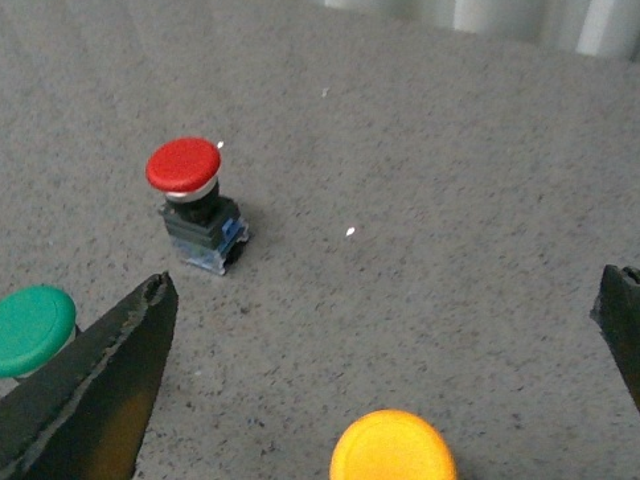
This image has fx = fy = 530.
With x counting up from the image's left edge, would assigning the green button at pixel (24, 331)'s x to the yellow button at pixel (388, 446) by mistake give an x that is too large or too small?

too small

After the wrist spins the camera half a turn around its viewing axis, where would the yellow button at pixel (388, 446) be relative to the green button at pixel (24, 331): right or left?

left

